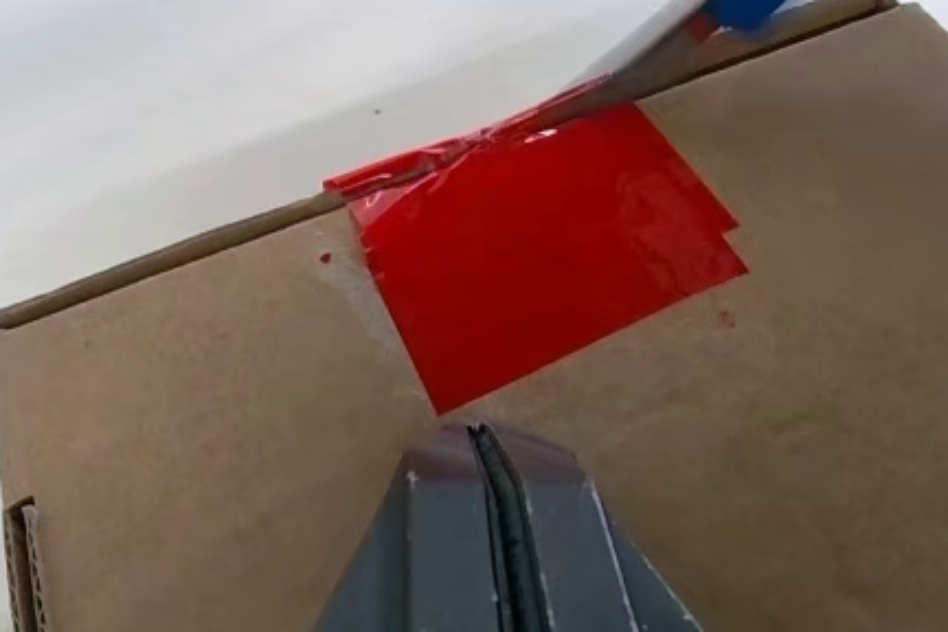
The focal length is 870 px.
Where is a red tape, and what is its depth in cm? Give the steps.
Pixel: (529, 244)
Opposite edges: (385, 298), (681, 159)
Size in the image = sqrt((681 - 385)^2 + (298 - 159)^2) = 327 px
Real size ≈ 4.9 cm
Distance from the camera = focal length * real size / size in the image = 870 * 4.9 / 327 = 13.0 cm
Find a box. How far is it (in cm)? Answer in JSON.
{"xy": [854, 442], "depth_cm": 10.1}
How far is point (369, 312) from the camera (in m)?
0.12
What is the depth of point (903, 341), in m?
0.11
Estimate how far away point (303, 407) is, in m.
0.11
